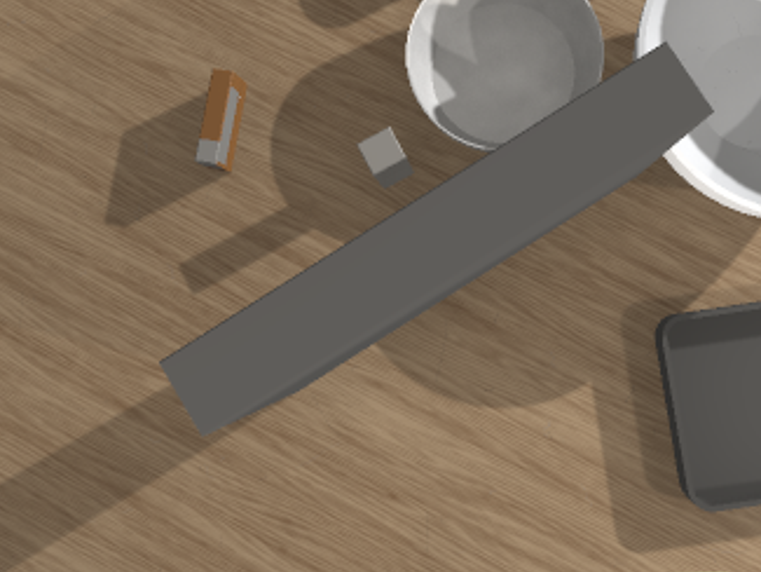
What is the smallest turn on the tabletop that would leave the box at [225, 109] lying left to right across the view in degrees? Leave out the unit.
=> 80
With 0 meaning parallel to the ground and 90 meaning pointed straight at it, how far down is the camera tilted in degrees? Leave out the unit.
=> 83
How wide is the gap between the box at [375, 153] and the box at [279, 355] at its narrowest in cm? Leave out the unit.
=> 4.2
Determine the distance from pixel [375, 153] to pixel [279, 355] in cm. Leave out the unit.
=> 17.0
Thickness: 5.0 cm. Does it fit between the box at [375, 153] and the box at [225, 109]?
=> Yes
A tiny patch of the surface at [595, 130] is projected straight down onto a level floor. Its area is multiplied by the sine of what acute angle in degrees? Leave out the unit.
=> 90
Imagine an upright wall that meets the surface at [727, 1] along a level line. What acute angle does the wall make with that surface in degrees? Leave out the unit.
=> 48
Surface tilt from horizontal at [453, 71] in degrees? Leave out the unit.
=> 0
